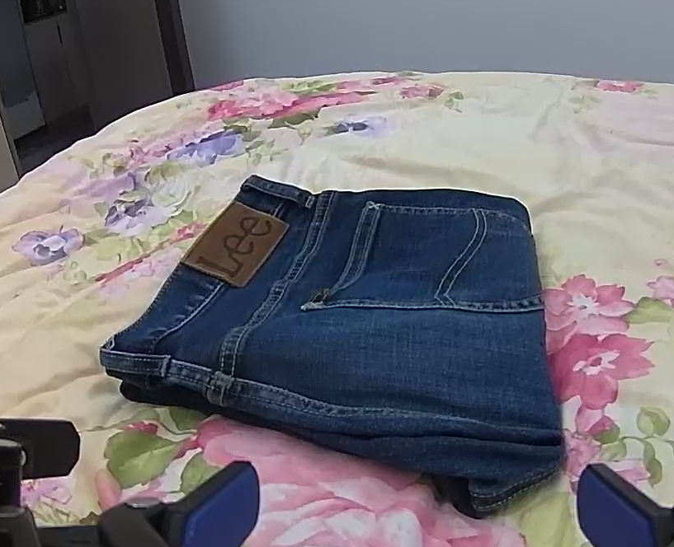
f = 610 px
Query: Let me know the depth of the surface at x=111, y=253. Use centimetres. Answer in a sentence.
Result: The distance between the lens and the surface at x=111, y=253 is 59.0 cm.
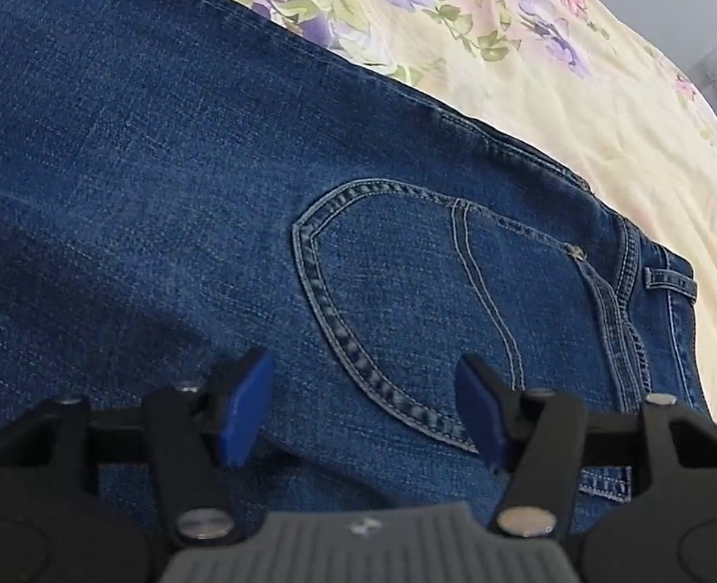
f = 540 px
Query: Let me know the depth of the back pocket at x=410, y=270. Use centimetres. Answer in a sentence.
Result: The distance between the lens and the back pocket at x=410, y=270 is 23.0 cm.
